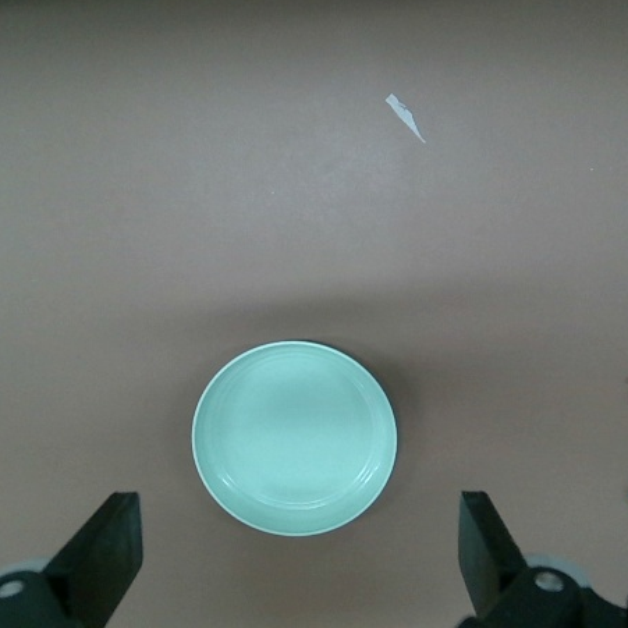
The plate at x=293, y=425 width?
Approximately 19.9 centimetres.
How far does the camera sit from the white scrap at x=404, y=113?
I'd say 50.6 centimetres.
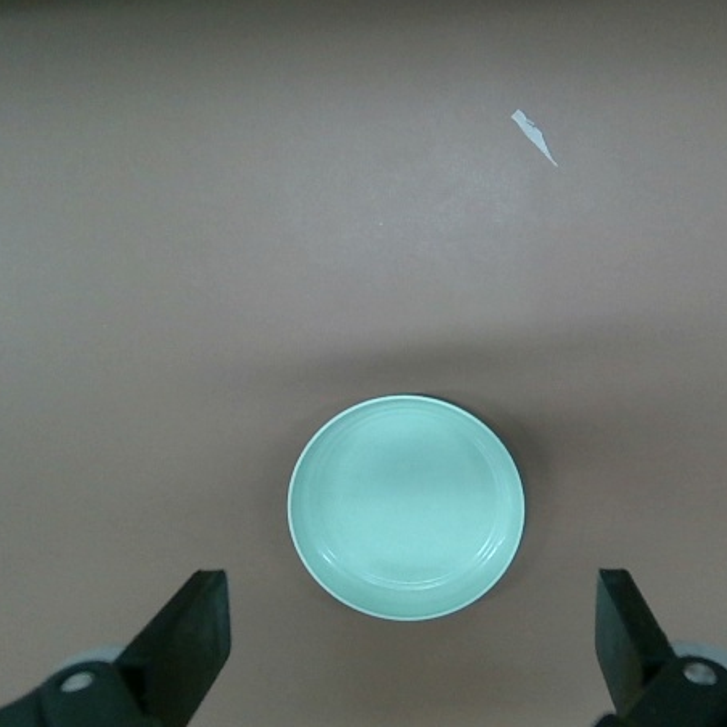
How far does the camera sit from the white scrap at x=518, y=116?
I'd say 50.4 centimetres.
